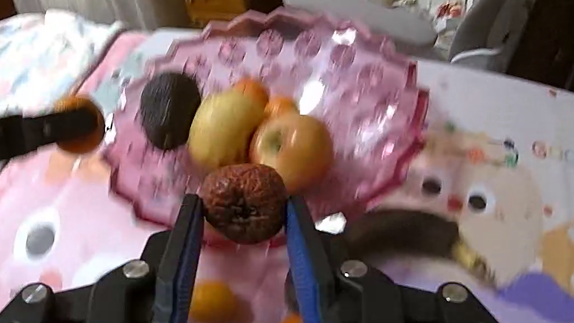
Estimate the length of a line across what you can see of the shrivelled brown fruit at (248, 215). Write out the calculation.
Physical size: about 3.0 cm
Edge pixels: (236, 164), (255, 244)
Size in pixels = sqrt((255 - 236)^2 + (244 - 164)^2) = 82 px
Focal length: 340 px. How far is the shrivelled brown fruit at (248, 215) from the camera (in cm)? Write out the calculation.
Distance = focal length * physical size / size in pixels = 340 * 3.0 / 82 = 12.4 cm
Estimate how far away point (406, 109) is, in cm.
25.0
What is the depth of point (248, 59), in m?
0.381
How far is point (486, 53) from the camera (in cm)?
43.2
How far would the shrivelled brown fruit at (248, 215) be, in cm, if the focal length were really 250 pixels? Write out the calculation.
Distance = focal length * physical size / size in pixels = 250 * 3.0 / 82 = 9.1 cm
